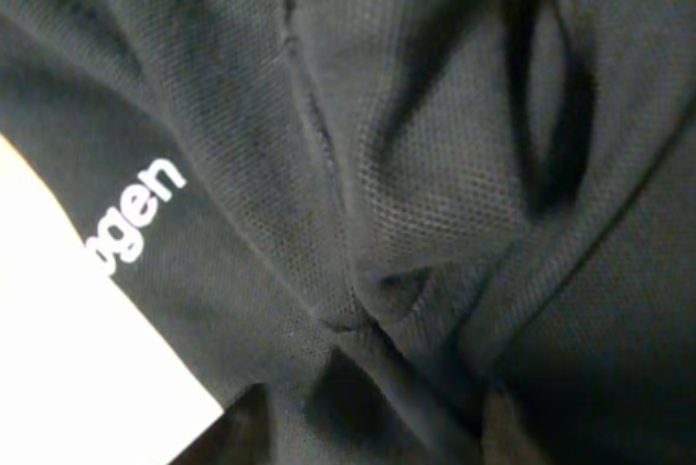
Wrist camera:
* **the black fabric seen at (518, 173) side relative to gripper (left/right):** right
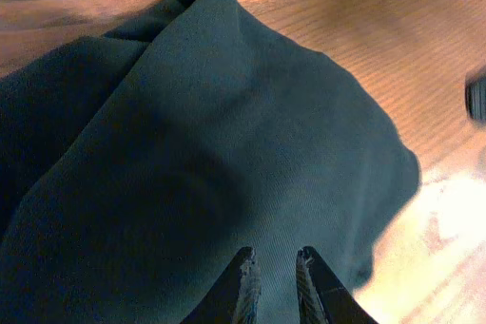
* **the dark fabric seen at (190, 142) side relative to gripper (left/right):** left
